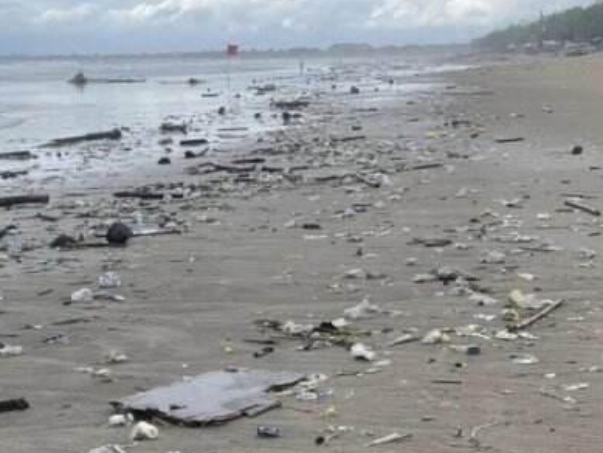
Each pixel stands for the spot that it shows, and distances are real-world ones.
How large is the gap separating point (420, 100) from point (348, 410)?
1335 inches

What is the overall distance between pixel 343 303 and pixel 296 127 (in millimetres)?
19877

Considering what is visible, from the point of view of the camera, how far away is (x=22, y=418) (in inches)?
203

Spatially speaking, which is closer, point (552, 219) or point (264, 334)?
point (264, 334)

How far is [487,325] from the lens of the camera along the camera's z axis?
22.2 ft

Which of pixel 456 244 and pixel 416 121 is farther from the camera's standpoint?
pixel 416 121

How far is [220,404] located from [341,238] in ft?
17.8

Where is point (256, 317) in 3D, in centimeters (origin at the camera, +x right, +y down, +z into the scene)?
(-34, 69, 733)

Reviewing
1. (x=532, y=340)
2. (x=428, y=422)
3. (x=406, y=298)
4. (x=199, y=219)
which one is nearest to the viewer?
(x=428, y=422)

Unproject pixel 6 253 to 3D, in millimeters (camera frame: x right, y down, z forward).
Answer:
(-3207, 298, 10316)

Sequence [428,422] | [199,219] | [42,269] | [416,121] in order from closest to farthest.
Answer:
[428,422] → [42,269] → [199,219] → [416,121]

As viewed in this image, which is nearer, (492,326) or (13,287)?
(492,326)

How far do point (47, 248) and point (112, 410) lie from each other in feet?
18.5

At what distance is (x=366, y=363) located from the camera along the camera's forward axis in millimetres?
5988

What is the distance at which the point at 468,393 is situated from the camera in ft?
17.4

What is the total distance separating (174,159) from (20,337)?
13658 mm

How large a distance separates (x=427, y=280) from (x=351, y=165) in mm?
9479

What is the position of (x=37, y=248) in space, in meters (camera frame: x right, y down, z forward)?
(-2.93, 0.25, 10.56)

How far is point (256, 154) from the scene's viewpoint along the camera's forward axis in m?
20.5

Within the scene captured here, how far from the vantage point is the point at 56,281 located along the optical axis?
876 centimetres

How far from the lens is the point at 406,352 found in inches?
244

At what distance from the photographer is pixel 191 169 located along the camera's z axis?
18.1 m

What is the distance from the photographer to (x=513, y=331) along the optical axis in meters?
6.51
